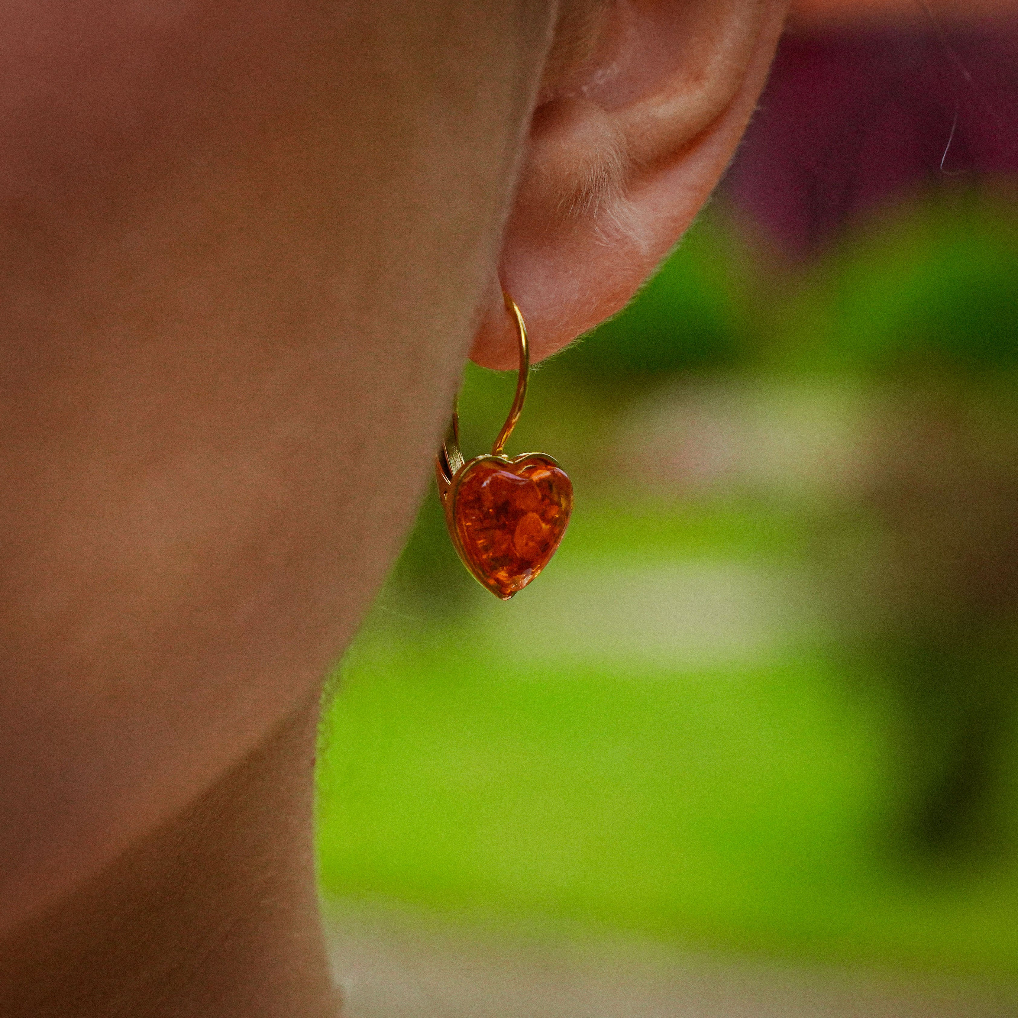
The earring appears at a camera distance of 147 mm.
Pixel (x=158, y=767) lies at roughly 123 mm from the camera.
The camera is separated from pixel (x=224, y=725) by 125 mm.
Pixel (x=52, y=172) appears at a camera distance of 111 mm.
The camera's distance to pixel (x=339, y=520) comes out to 126 mm.
